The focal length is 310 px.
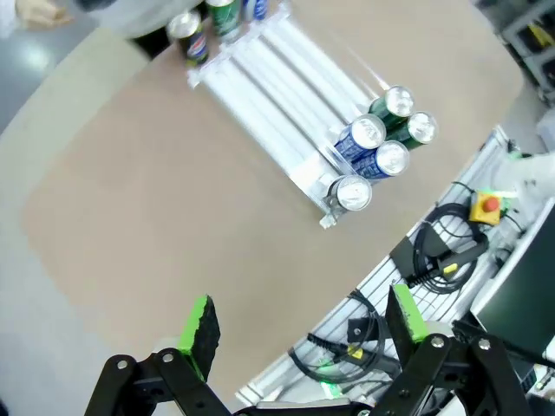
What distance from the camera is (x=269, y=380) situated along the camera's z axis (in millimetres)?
694

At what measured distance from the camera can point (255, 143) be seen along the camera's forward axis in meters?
0.561

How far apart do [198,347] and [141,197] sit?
49.5 cm

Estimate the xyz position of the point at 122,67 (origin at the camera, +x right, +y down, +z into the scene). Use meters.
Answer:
(-0.814, -0.759, 1.404)

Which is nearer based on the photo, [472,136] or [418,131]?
[418,131]

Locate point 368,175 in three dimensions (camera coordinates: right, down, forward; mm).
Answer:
(149, -57, 495)

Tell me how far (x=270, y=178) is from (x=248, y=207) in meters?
0.066

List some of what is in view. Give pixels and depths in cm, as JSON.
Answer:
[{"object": "emergency-stop button", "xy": [486, 206], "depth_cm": 65.3}]

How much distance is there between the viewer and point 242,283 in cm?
55.9

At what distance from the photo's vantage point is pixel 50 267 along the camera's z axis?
53.4 centimetres

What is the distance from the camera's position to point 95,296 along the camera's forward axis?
54.0 centimetres

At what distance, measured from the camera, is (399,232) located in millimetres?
579

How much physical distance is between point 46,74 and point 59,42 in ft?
0.700

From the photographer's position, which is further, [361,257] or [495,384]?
[361,257]

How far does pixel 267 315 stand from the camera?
56.1 cm

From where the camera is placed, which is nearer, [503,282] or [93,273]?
[93,273]

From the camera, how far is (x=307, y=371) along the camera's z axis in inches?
26.78

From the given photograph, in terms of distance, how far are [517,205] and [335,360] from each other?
0.633 m
